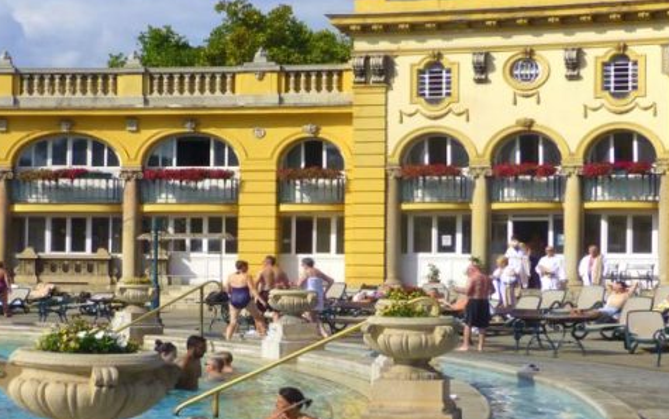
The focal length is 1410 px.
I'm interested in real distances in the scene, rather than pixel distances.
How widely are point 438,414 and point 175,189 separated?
97.5 feet

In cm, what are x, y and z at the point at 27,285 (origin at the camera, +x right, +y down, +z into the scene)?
(-879, 218, 4009)

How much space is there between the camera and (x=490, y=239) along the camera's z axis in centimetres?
3901

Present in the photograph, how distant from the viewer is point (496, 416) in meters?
13.6

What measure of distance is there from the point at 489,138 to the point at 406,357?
27.5 meters

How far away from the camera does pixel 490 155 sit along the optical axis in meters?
38.8

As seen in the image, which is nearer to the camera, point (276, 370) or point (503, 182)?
point (276, 370)

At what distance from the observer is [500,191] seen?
38847 millimetres

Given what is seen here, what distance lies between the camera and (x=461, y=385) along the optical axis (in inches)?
595

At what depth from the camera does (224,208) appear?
133 feet

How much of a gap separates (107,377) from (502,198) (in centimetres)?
3259

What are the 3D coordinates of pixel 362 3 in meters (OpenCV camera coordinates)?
(0.78, -5.75, 39.72)

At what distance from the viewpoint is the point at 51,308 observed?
101ft

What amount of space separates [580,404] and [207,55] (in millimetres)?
42819

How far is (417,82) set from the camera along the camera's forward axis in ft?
129

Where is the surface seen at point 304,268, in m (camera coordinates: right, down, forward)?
(-0.53, 1.05, 25.07)

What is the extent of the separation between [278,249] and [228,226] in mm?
1703

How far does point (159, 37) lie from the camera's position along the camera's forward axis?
60.6 m

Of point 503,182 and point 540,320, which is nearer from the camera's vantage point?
point 540,320

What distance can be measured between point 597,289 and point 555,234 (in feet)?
38.1
